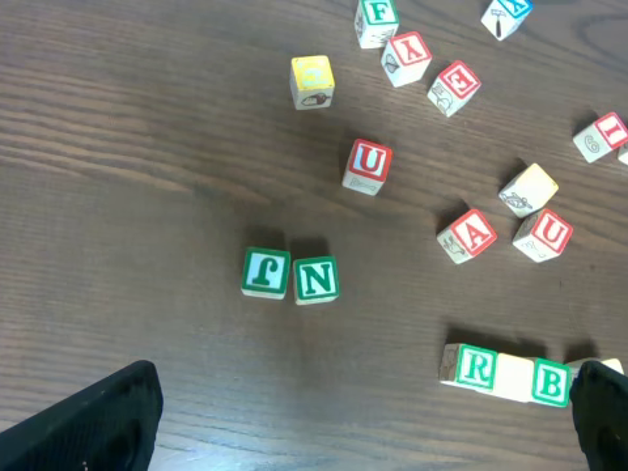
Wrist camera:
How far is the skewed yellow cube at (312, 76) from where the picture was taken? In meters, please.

Measured from the camera, the skewed yellow cube at (312, 76) is 0.339 m away.

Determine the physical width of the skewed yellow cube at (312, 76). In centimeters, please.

A grasp on the skewed yellow cube at (312, 76) requires a jaw opening of about 3.4 cm.

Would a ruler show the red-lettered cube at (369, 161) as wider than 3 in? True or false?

false

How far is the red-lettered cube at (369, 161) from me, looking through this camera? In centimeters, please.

The red-lettered cube at (369, 161) is at a depth of 32.9 cm.

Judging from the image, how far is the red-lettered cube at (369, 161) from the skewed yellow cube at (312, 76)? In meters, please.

The red-lettered cube at (369, 161) and the skewed yellow cube at (312, 76) are 0.084 m apart.

